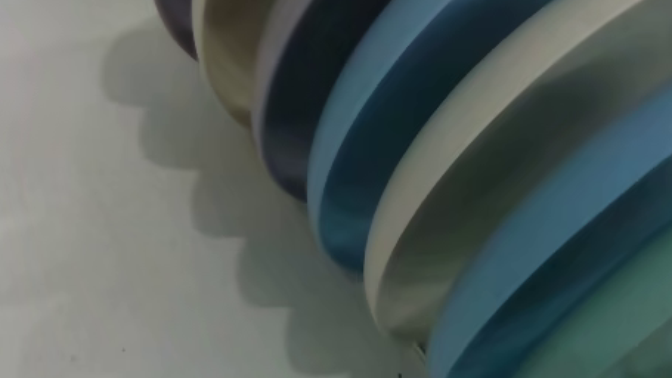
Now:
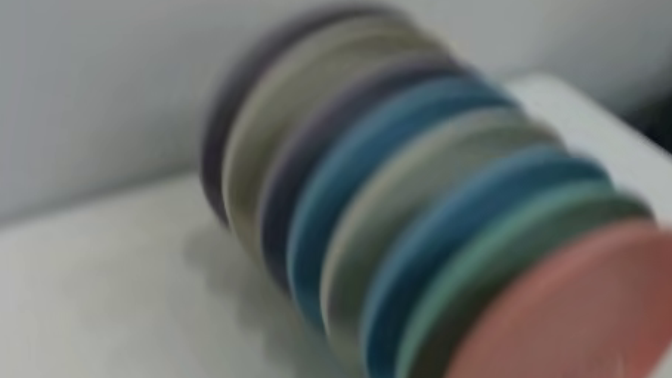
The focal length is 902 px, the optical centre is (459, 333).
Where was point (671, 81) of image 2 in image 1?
out of view
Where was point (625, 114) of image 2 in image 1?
out of view
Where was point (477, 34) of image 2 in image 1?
out of view
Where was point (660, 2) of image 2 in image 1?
out of view
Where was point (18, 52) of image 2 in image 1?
out of view
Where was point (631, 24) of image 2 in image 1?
out of view
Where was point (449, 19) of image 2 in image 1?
out of view
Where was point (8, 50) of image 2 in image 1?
out of view
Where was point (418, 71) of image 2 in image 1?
out of view
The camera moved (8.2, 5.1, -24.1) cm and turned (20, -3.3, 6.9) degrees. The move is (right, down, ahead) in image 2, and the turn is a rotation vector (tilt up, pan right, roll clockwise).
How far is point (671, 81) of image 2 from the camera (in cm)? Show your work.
Same point in image 1: out of view, so can't triangulate
Estimated depth ≈ 115.5 cm
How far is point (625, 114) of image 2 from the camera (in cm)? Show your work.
Same point in image 1: out of view, so can't triangulate
Estimated depth ≈ 113.1 cm
